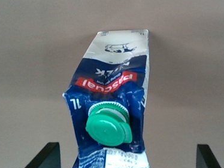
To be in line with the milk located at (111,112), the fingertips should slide 1.3 cm to the left.
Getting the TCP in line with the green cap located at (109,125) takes 1.5 cm to the left and 1.8 cm up.
